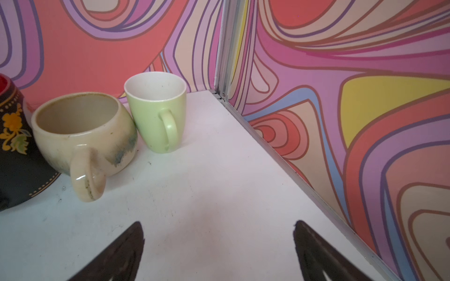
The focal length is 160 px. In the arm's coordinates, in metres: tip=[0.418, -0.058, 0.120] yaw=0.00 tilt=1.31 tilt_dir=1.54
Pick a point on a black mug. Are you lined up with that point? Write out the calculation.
Black mug: pixel (31, 179)
Going straight down, the gripper lands at: (203, 272)
Error right in the picture ≈ -0.207 m
Error up in the picture ≈ 0.073 m
Picture right, in the arm's axes = (cos(yaw), sin(yaw)) = (cos(0.00), sin(0.00)) = (1.000, 0.000)
Picture up, in the arm's axes = (-sin(yaw), cos(yaw)) = (0.000, 1.000)
Move = error right × picture right + error up × picture up = -0.207 × (1.000, 0.000) + 0.073 × (0.000, 1.000) = (-0.207, 0.073) m
Goal = tip + move = (0.418, -0.058) + (-0.207, 0.073) = (0.211, 0.015) m
Length of the move = √((-0.207)² + 0.073²) = 0.219 m
Lined up (within 0.02 m)? 0.219 ≥ 0.02, so no
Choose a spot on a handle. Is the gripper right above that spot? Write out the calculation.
Handle: pixel (88, 177)
Going straight down, the gripper lands at: (203, 272)
Error right in the picture ≈ -0.116 m
Error up in the picture ≈ 0.054 m
Picture right, in the arm's axes = (cos(yaw), sin(yaw)) = (cos(0.00), sin(0.00)) = (1.000, 0.000)
Picture up, in the arm's axes = (-sin(yaw), cos(yaw)) = (0.000, 1.000)
Move = error right × picture right + error up × picture up = -0.116 × (1.000, 0.000) + 0.054 × (0.000, 1.000) = (-0.116, 0.054) m
Goal = tip + move = (0.418, -0.058) + (-0.116, 0.054) = (0.302, -0.004) m
Length of the move = √((-0.116)² + 0.054²) = 0.128 m
Lined up (within 0.02 m)? 0.128 ≥ 0.02, so no
